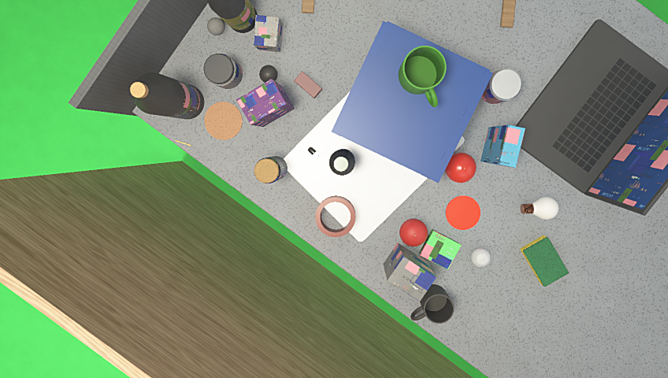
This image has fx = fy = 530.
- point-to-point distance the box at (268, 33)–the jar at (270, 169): 0.33 m
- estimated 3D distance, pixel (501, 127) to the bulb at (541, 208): 0.24 m
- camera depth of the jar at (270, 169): 1.21 m
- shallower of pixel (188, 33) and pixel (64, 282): pixel (64, 282)
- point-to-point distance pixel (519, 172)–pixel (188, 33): 0.90 m
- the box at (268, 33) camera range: 1.26 m
